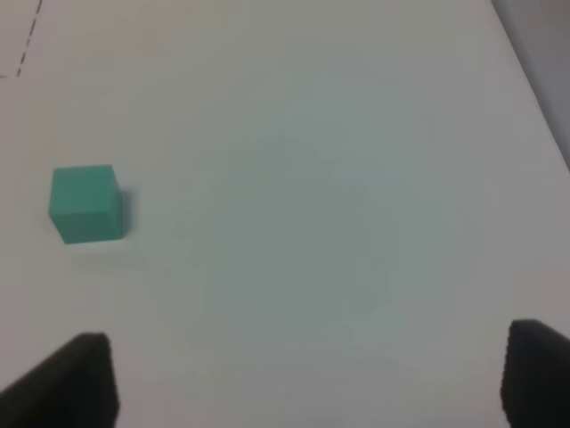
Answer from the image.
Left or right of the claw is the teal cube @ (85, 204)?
From what I can see, left.
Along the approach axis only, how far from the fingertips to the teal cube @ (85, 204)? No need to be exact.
26 cm more.
